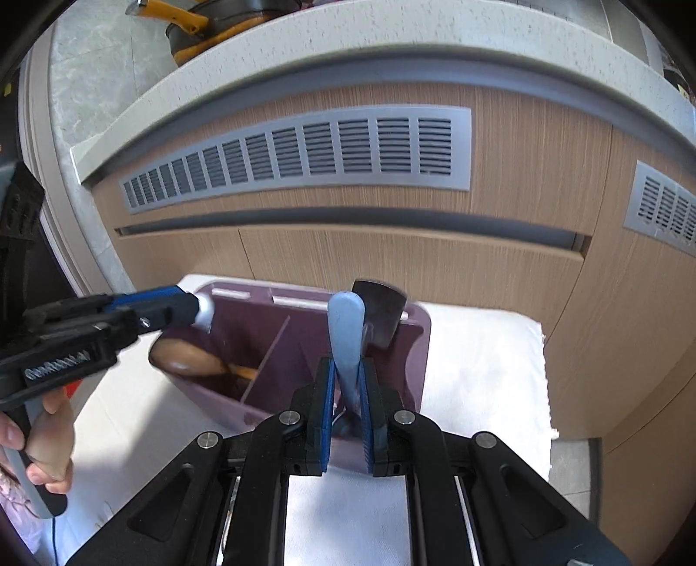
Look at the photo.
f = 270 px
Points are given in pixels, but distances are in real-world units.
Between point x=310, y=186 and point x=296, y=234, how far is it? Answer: 6.7 cm
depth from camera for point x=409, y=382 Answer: 12.5 cm
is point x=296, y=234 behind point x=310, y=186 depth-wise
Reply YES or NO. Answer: YES
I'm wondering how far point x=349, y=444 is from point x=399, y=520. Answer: 10.3 cm
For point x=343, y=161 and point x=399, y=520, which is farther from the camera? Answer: Point x=343, y=161
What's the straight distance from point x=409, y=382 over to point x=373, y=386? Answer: 3.5 cm
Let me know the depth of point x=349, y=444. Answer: 11.3 cm
